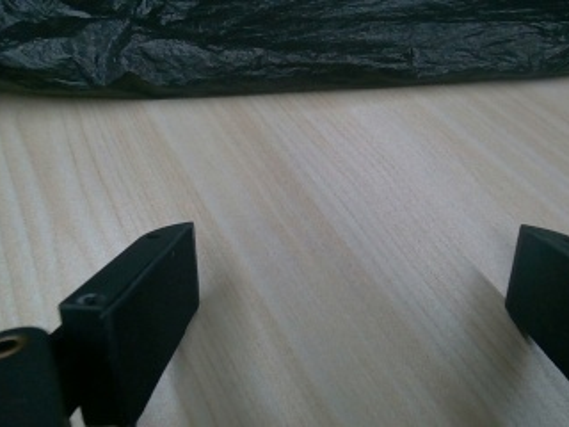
What's nearer the camera in this picture, the surface at x=182, y=191 or the surface at x=379, y=338?
surface at x=379, y=338
How far is the surface at x=557, y=168 from me, looking through this camera (metres)? Number only.
0.127
Is it the surface at x=408, y=79 or the surface at x=299, y=308 that's farther from the camera?
surface at x=408, y=79
How far back from the lens is the surface at x=285, y=98 (metres)? Number only.
0.151
